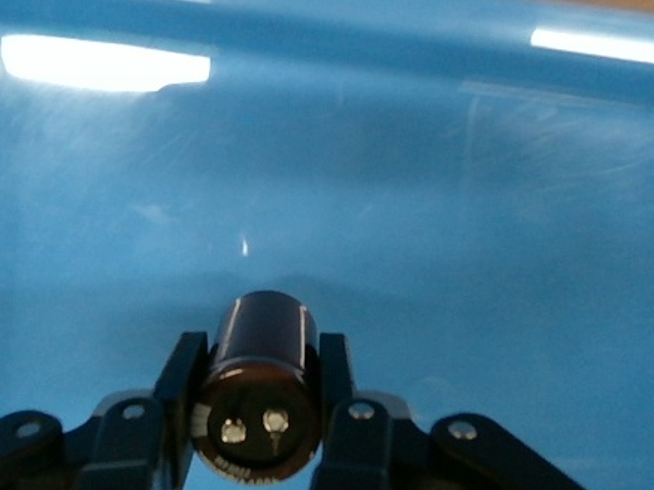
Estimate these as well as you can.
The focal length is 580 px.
Input: How wide is the capacitor at 257,420 where the fingers would close on it? Use cm. Just the number.
Output: 2.6
